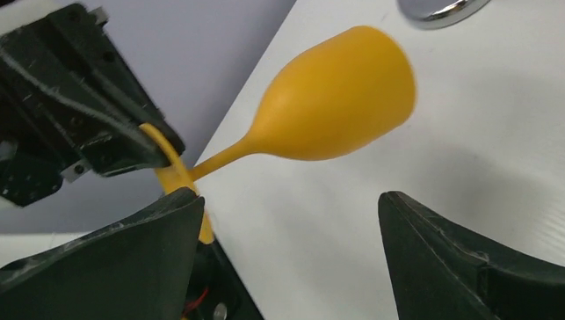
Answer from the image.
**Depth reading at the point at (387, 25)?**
Approx. 0.528 m

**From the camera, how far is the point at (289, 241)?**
Approx. 0.513 m

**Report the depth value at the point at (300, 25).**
Approx. 0.701 m

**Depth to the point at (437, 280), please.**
Approx. 0.091 m

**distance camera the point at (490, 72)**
Approx. 0.386 m

